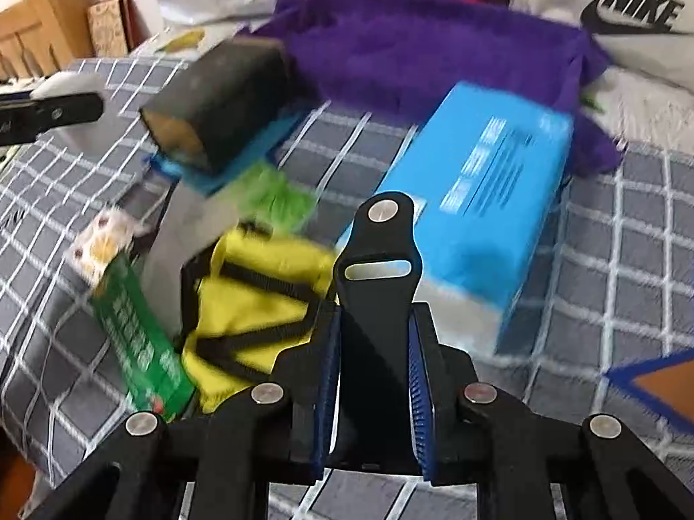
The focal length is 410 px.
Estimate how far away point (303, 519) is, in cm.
15.4
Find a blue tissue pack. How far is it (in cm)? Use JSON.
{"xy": [481, 173], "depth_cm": 21.3}
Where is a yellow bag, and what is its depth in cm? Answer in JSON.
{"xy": [262, 293], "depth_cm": 20.5}
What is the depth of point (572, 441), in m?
0.063
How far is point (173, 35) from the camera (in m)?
0.541
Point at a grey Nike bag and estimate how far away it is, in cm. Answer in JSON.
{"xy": [678, 16], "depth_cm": 31.5}
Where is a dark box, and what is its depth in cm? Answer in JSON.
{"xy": [229, 94], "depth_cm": 29.9}
